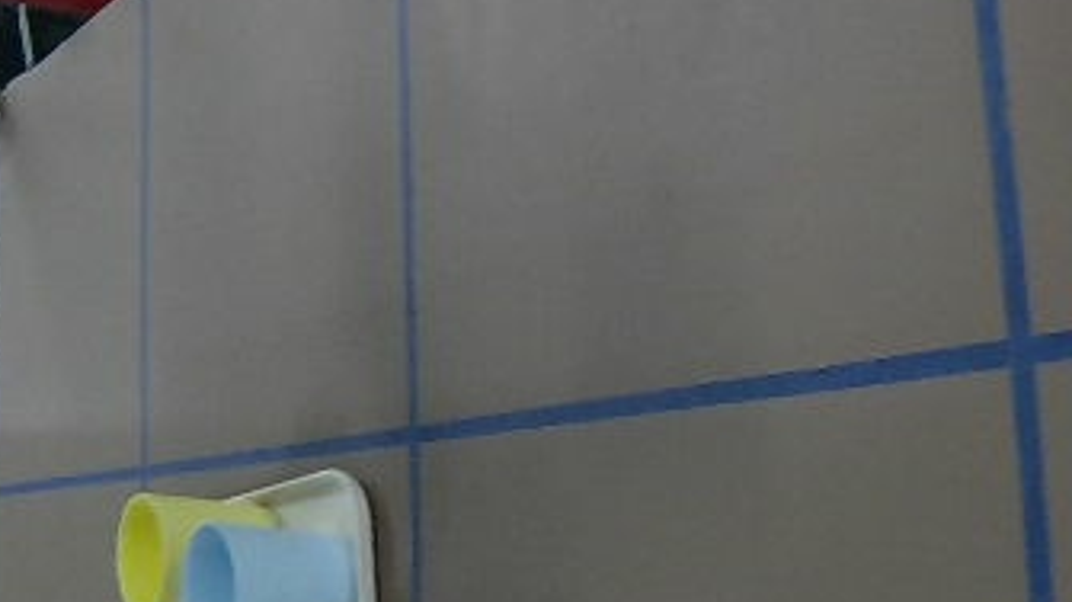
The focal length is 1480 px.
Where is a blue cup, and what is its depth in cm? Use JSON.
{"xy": [260, 590], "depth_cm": 79.7}
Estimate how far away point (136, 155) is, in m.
1.185
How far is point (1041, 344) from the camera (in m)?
0.492
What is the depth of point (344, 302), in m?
0.886
